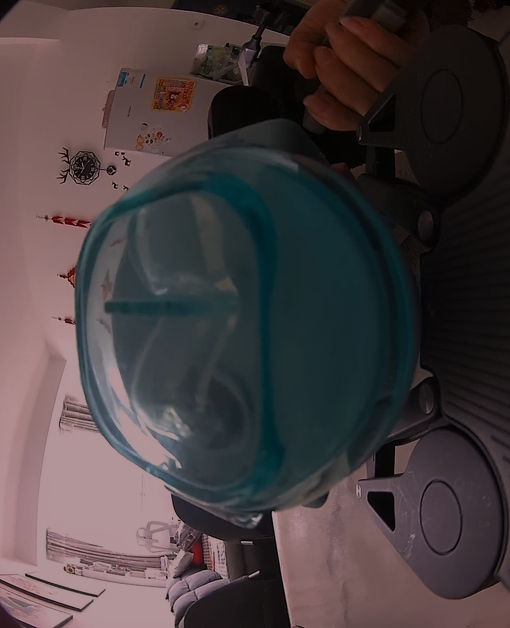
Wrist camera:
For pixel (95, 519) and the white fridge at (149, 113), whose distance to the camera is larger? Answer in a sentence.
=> Pixel (95, 519), it's more distant.
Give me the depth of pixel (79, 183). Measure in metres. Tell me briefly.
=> About 1.91 meters.
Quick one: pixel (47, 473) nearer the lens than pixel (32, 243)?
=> no
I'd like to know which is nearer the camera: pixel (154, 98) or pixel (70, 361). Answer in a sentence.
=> Pixel (154, 98) is the nearer one.
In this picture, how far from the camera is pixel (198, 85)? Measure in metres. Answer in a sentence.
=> It's 1.27 meters away.
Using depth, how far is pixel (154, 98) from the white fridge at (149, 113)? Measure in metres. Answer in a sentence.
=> It's about 0.09 meters.
